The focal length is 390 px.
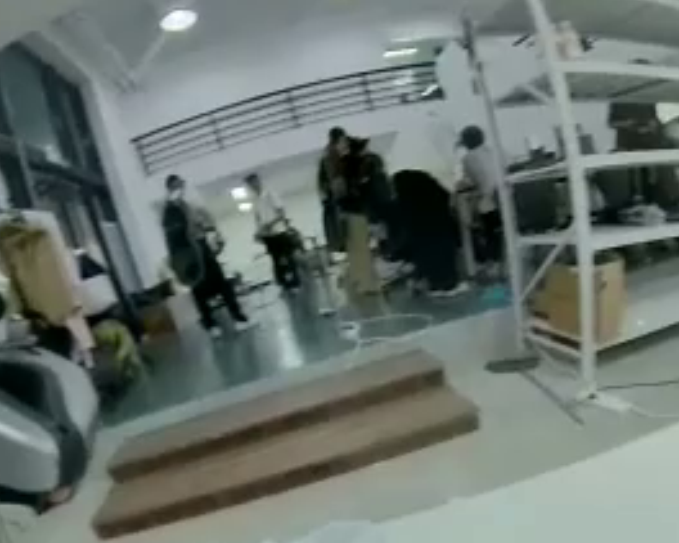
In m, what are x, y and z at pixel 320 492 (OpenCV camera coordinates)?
(-0.068, 0.862, 1.352)

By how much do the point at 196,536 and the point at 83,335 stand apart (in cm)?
189.4

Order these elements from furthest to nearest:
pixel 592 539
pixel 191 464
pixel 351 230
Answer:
pixel 351 230 → pixel 191 464 → pixel 592 539

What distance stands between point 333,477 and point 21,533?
1.734m

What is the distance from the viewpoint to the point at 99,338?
272.2cm

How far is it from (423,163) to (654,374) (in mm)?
2028

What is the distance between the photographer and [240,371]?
7.513 feet

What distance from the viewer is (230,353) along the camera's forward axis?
277.7 centimetres

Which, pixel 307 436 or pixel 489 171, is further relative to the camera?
pixel 489 171

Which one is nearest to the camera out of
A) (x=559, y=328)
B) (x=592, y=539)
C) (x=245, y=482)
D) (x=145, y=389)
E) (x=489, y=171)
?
(x=592, y=539)

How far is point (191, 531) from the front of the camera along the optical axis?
1.244 m

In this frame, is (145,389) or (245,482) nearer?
(245,482)

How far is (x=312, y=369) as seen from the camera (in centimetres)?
207.2

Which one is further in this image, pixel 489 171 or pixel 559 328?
pixel 489 171

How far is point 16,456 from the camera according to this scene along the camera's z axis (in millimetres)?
113

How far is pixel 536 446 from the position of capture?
1.330 meters

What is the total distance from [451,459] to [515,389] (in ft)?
2.098

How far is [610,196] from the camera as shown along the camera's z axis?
254.8 centimetres

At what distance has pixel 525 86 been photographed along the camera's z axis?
71.65 inches

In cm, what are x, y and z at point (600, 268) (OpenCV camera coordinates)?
(118.4, -7.3, 165.7)

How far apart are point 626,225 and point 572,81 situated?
0.800 m

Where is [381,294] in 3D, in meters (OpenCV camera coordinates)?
(0.364, 0.190, 3.362)

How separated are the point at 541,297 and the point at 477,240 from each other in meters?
1.299
